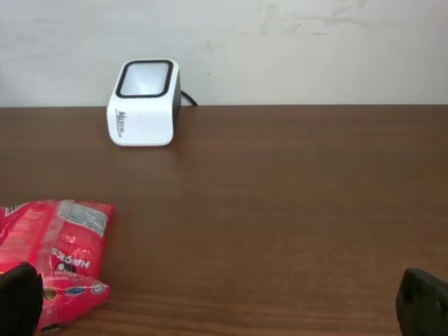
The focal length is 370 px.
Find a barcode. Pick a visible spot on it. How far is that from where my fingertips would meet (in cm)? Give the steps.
Where the fingertips would meet: at (217, 285), depth: about 9.5 cm
Barcode: at (77, 213), depth: about 33.6 cm
Ahead = object depth - fingertip depth = 33.6 - 9.5 = 24.1 cm
Right of the fingertips: about -12.7 cm
Down from the fingertips: about 2.4 cm
Total distance = sqrt(ahead^2 + right^2 + down^2) = sqrt(24.1^2 + (-12.7)^2 + 2.4^2) = 27.3 cm
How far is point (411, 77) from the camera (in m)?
0.584
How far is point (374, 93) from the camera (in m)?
0.602
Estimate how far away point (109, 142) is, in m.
0.533
